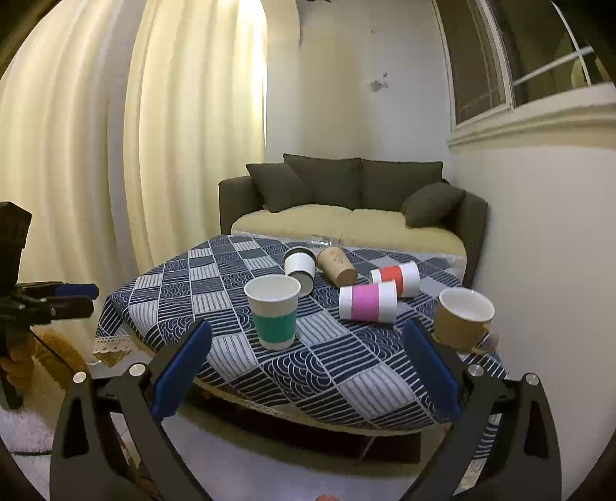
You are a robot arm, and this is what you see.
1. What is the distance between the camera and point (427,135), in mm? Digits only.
1336
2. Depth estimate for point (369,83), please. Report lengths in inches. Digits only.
51.6
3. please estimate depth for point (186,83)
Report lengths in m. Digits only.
0.923
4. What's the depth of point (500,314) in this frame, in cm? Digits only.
65.4
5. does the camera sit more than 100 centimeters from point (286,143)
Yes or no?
Yes.
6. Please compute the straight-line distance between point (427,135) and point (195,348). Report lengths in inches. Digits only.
69.6
